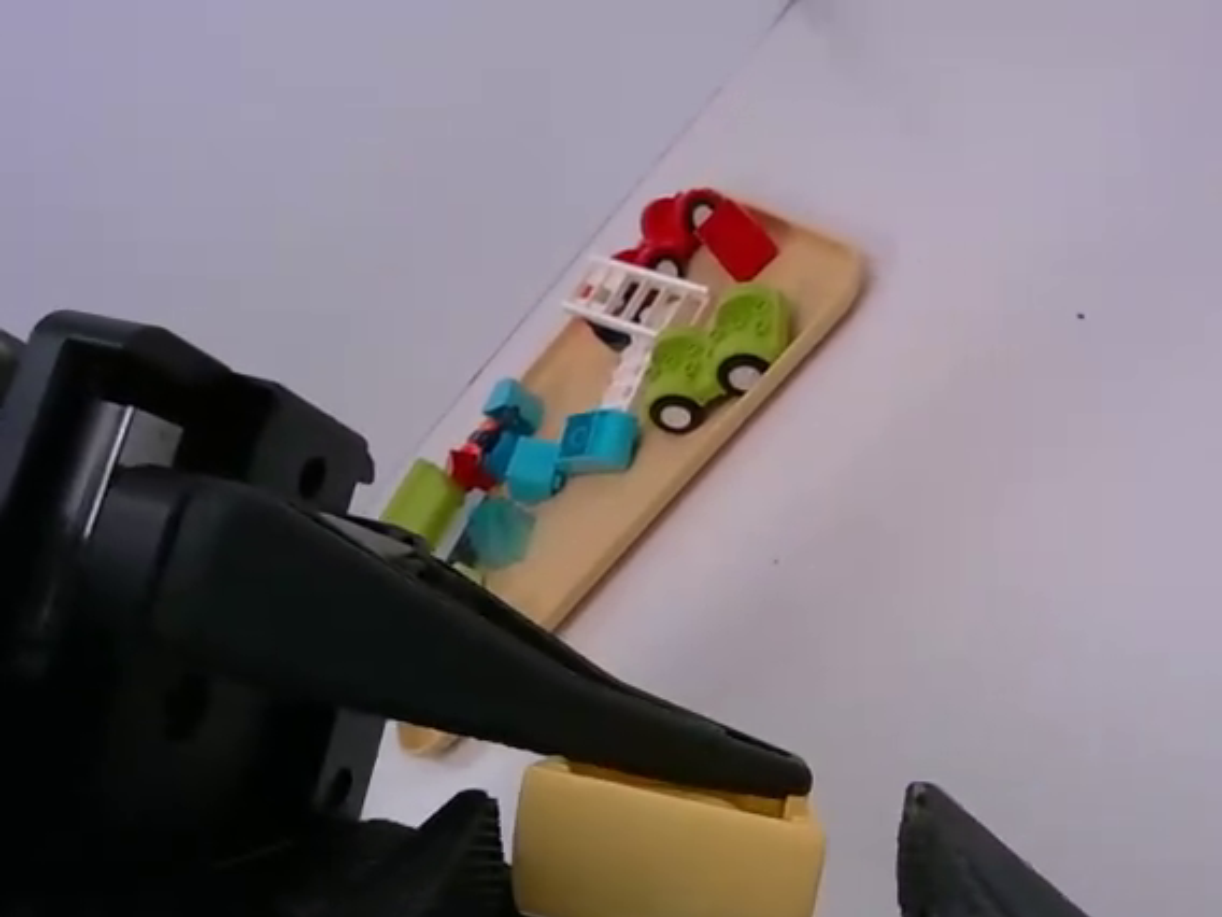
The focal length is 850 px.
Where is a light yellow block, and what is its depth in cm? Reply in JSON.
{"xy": [711, 881], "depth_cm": 9.3}
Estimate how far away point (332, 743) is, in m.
0.132
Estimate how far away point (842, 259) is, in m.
0.456
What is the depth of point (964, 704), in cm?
27.6
